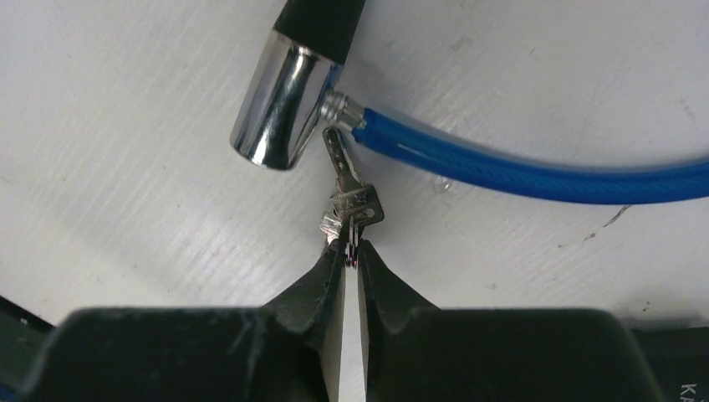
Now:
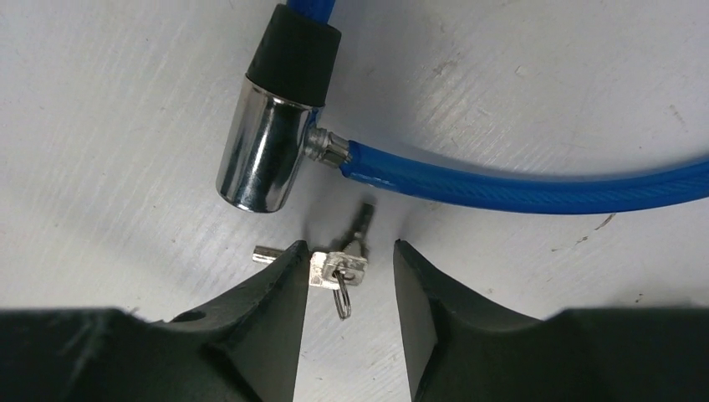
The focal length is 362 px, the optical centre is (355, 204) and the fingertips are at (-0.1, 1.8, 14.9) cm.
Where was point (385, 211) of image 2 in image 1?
[391, 194]
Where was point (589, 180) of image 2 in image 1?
[599, 172]
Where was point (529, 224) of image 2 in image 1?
[537, 216]
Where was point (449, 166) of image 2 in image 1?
[460, 144]
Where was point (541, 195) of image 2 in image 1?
[551, 180]
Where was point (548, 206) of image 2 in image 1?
[557, 192]
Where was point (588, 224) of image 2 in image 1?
[596, 220]
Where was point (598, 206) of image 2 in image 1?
[608, 196]
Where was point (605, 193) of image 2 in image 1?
[617, 184]
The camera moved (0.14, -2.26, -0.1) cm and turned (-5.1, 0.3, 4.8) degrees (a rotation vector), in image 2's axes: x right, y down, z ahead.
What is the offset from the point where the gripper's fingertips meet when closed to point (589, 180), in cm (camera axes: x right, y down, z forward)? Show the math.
Same point in image 1: (599, 172)
Lens distortion: small
With the camera's turn undone = (599, 172) rotated by (5.1, -0.3, -4.8) degrees = (595, 119)
Shift in y = 119 - 180 = -61 px
Pixels from centre = 119 - 204 = -85 px
Depth = (focal length × move down - pixels from centre × move ahead) / shift = (362 × (-2.26) - (-85) × (-0.1)) / (-61) = (-818.12 - 8.5) / (-61) = -826.62 / (-61) = 13.6 cm
Right of the camera = (x - centre x) × depth / focal length = (589 - 355) × 13.6 / 362 = 8.8 cm
Down from the camera = (y - centre y) × depth / focal length = (180 - 204) × 13.6 / 362 = -0.9 cm
From the fingertips = (right, down, depth) - fingertips = (8.8, -0.9, 13.6) - (-0.1, 1.8, 14.9) = (8.9, -2.7, -1.3) cm
Between the fingers? no
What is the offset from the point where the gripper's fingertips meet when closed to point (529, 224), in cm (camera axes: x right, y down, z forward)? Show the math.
Same point in image 1: (537, 216)
Lens distortion: small
With the camera's turn undone = (537, 216) rotated by (5.1, -0.3, -4.8) degrees = (534, 169)
Shift in y = 169 - 224 = -55 px
Pixels from centre = 169 - 204 = -35 px
Depth = (focal length × move down - pixels from centre × move ahead) / shift = (362 × (-2.26) - (-35) × (-0.1)) / (-55) = (-818.12 - 3.5) / (-55) = -821.62 / (-55) = 14.9 cm
Right of the camera = (x - centre x) × depth / focal length = (529 - 355) × 14.9 / 362 = 7.2 cm
Down from the camera = (y - centre y) × depth / focal length = (224 - 204) × 14.9 / 362 = 0.8 cm
From the fingertips = (right, down, depth) - fingertips = (7.2, 0.8, 14.9) - (-0.1, 1.8, 14.9) = (7.3, -1.0, 0.0) cm
Between the fingers? no
